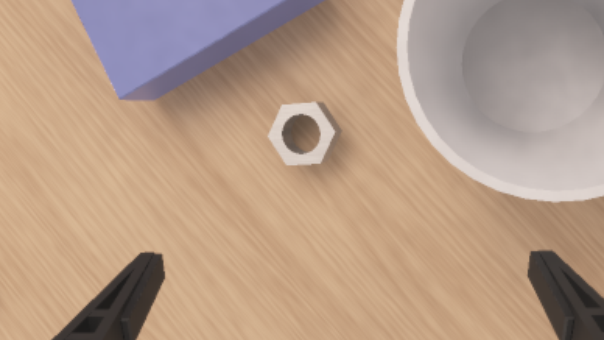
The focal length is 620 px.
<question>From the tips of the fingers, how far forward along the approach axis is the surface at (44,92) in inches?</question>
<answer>6.0</answer>
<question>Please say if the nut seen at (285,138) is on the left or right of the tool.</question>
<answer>left</answer>
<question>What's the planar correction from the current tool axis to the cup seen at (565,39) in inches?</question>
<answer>3.4 right; 1.4 up</answer>
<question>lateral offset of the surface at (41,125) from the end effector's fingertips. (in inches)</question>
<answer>5.9 left</answer>
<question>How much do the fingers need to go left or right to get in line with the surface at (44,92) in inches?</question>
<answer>5.8 left</answer>
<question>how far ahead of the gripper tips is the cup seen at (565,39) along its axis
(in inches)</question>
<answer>4.2</answer>
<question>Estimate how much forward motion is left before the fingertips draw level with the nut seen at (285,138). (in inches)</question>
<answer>4.4</answer>
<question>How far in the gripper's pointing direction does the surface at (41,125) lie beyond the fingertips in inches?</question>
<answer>5.8</answer>
